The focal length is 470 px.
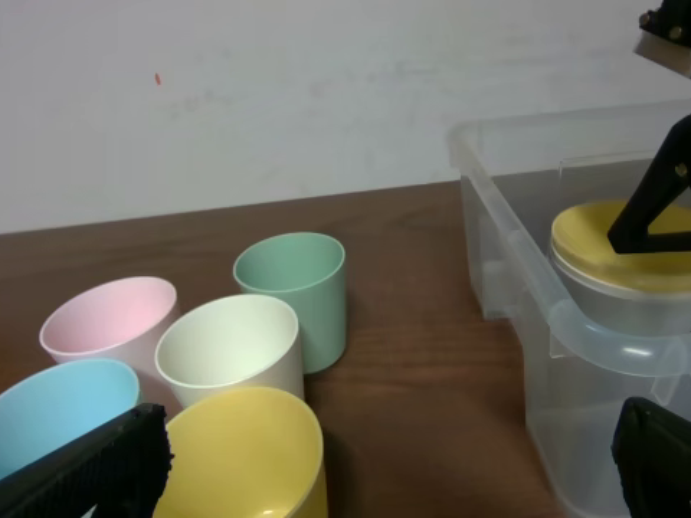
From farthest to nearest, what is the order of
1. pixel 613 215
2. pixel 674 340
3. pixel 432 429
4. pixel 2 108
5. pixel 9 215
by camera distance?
1. pixel 9 215
2. pixel 2 108
3. pixel 613 215
4. pixel 432 429
5. pixel 674 340

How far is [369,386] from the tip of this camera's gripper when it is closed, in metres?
0.237

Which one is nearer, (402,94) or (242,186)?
(402,94)

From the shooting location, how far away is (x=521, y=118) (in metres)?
0.357

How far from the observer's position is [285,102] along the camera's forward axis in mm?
546

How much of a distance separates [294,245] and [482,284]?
0.485 feet

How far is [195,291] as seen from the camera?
18.08 inches

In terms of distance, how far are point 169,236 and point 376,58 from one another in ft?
1.037

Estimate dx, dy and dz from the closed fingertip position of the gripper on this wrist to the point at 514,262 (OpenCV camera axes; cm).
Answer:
(6.8, -3.2, 10.5)

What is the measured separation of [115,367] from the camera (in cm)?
25.3

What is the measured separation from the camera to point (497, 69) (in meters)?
0.523

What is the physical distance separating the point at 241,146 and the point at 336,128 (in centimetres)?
11.6

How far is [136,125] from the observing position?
562 millimetres

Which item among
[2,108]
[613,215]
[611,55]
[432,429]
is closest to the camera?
[432,429]

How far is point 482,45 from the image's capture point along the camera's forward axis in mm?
510

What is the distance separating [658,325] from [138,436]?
30.8cm

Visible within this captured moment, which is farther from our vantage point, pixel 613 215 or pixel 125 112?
pixel 125 112

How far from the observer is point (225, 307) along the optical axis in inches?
11.43

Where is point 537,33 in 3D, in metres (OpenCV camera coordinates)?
(0.214, -0.251, 0.503)

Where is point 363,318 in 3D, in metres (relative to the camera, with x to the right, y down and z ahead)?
(0.016, 0.050, 0.390)

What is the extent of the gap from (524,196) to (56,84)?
514 mm

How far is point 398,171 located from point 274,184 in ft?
0.515

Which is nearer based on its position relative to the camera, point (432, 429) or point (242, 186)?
point (432, 429)

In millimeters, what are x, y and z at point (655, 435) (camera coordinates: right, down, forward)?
(54, 31, 77)

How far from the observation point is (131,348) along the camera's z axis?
0.275 metres

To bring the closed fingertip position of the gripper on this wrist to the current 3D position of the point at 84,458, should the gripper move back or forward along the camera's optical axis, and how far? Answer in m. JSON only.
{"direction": "back", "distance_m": 0.021}

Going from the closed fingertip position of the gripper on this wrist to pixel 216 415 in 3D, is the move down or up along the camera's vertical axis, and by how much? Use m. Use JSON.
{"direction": "down", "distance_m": 0.040}
